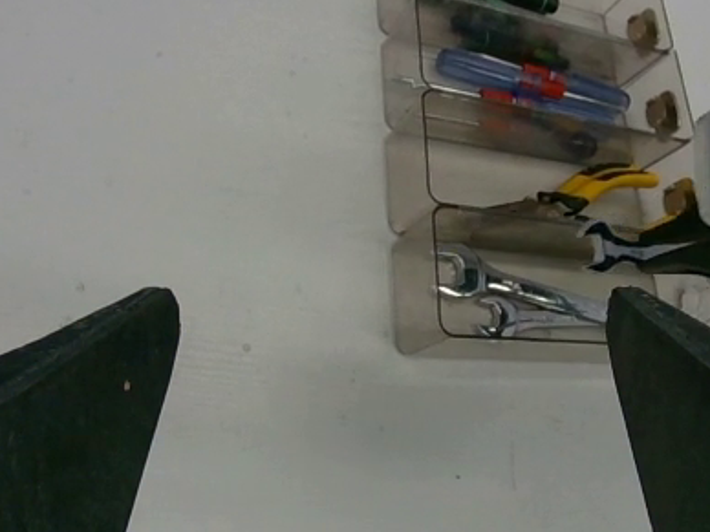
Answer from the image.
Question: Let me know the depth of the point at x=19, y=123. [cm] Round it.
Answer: approximately 40 cm

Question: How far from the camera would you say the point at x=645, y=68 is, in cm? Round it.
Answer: approximately 56 cm

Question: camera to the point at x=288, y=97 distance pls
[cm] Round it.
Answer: approximately 47 cm

